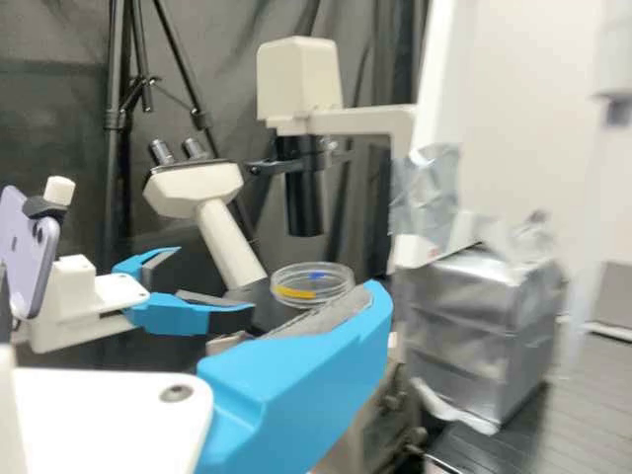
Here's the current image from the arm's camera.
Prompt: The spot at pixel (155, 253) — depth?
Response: 52.0 centimeters

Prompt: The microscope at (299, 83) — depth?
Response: 39.9 centimeters

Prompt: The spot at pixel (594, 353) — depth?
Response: 42.4 centimeters

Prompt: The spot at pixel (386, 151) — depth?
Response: 125.9 centimeters

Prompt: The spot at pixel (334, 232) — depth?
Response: 126.3 centimeters

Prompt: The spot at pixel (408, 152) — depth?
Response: 34.0 centimeters

